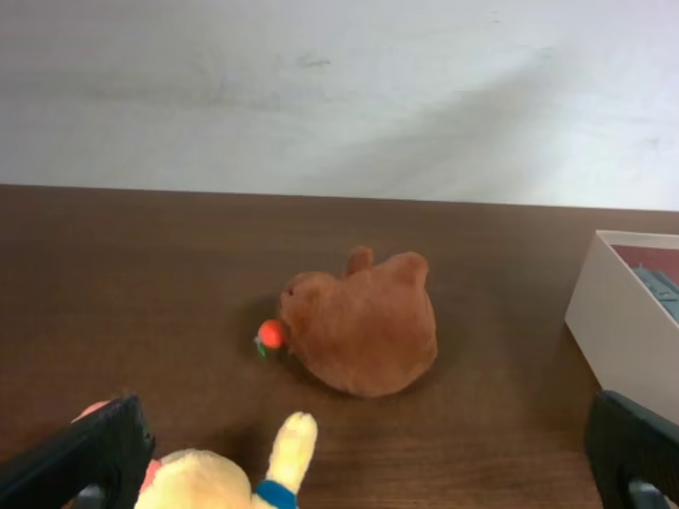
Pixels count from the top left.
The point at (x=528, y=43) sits 53 cm from the camera.
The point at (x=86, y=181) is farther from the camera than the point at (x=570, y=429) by 33 cm.
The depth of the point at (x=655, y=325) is 27 cm.
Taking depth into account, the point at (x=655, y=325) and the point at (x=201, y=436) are 29 cm apart.
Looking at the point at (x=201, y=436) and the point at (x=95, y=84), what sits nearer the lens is the point at (x=201, y=436).
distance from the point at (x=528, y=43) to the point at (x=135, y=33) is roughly 45 cm
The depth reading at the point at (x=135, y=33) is 53 cm.
